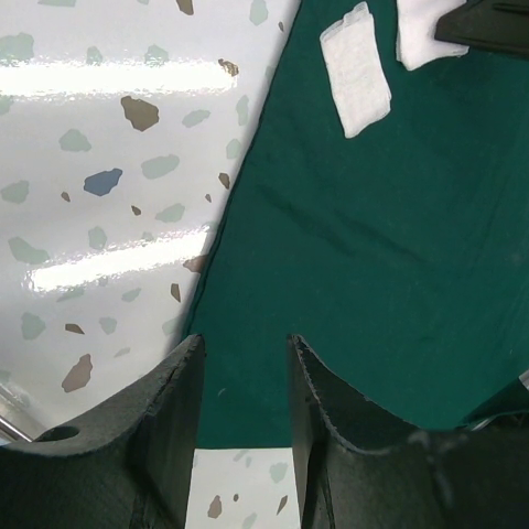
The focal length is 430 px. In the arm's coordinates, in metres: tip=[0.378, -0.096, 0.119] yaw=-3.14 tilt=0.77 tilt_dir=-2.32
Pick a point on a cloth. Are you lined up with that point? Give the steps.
Cloth: pixel (348, 49)
Going straight down, the gripper lands at: (142, 263)
Error right in the image ≈ 0.138 m
Error up in the image ≈ 0.118 m
Image right, in the arm's axes = (cos(yaw), sin(yaw)) = (cos(-3.14), sin(-3.14)) = (-1.000, -0.002)
Image up, in the arm's axes = (-sin(yaw), cos(yaw)) = (0.002, -1.000)
Move = error right × image right + error up × image up = 0.138 × (-1.000, -0.002) + 0.118 × (0.002, -1.000) = (-0.138, -0.118) m
Target = tip + move = (0.378, -0.096) + (-0.138, -0.118) = (0.240, -0.214) m
Distance to move = √((-0.138)² + (-0.118)²) = 0.182 m
Lined up (within 0.02 m)? 0.182 ≥ 0.02, so no
